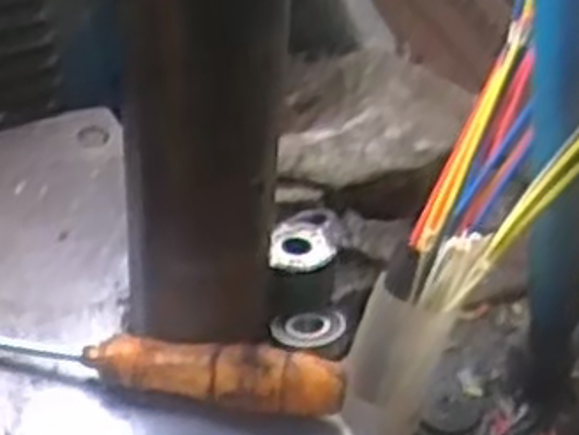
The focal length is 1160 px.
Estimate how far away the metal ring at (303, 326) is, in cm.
53.7
